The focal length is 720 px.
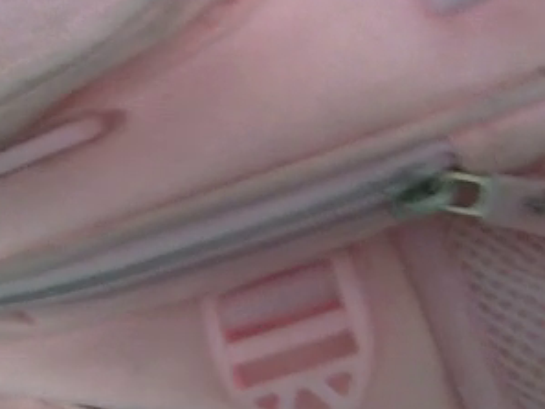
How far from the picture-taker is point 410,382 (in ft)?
0.475

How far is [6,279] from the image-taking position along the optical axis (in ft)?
0.442

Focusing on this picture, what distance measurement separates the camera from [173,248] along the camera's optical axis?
132 mm

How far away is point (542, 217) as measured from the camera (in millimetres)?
132

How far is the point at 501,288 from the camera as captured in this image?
139 millimetres

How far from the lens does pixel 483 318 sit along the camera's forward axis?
0.140 meters

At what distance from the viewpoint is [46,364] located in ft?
0.492

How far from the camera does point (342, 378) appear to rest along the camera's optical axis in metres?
0.143

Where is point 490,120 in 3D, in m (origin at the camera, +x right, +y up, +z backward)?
(0.036, 0.014, -0.125)

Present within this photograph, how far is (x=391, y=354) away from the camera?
0.144 meters
